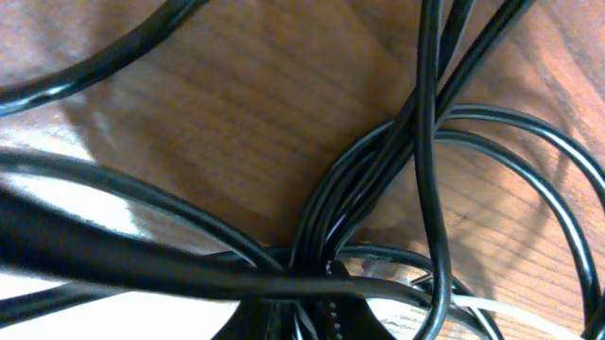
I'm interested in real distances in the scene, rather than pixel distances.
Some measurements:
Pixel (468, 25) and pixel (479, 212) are 6.4 cm apart.
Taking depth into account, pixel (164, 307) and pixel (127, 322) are 1.2 cm apart.
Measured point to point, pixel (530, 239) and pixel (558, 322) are 6.9 cm apart.
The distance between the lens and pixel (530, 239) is 12.4 cm.
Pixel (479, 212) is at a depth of 11.0 cm.
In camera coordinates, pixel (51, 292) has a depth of 7.8 cm.
